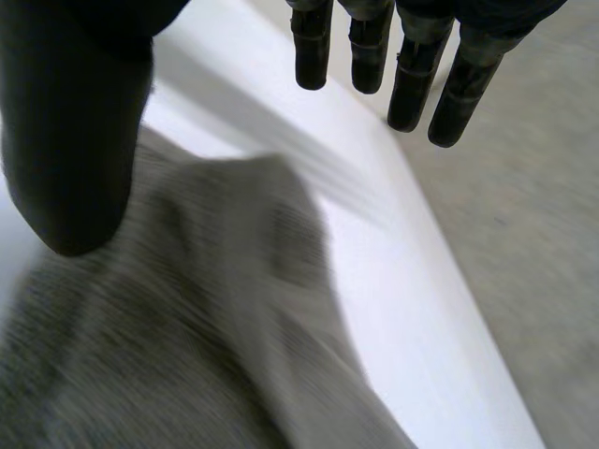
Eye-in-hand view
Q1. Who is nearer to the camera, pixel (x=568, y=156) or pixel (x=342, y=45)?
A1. pixel (x=568, y=156)

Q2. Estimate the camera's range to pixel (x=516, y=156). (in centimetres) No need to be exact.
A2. 64 cm

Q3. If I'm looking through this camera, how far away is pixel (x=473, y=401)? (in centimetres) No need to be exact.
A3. 42 cm

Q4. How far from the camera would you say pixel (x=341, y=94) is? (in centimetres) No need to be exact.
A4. 73 cm

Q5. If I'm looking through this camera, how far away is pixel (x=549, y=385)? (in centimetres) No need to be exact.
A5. 52 cm

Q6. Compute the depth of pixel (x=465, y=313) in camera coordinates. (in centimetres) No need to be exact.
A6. 56 cm

